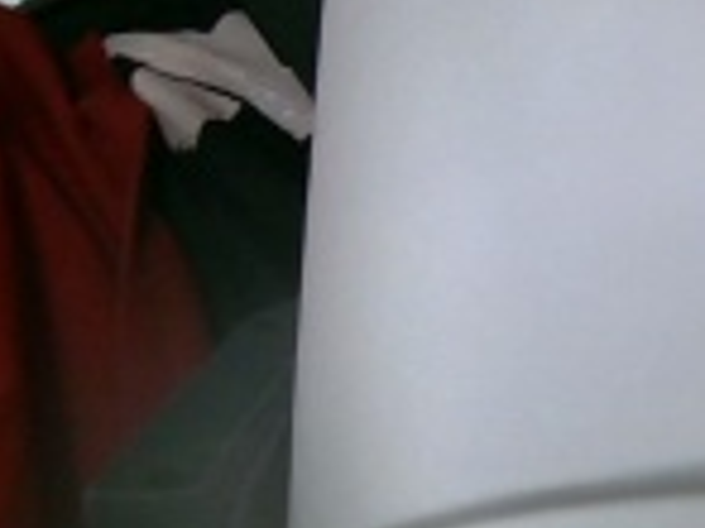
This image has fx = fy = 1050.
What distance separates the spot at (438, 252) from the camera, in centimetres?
6.3 cm, roughly.
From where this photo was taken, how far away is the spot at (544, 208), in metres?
The camera is 0.059 m from the spot at (544, 208).
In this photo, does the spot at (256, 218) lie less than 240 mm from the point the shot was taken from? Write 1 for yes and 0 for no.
0
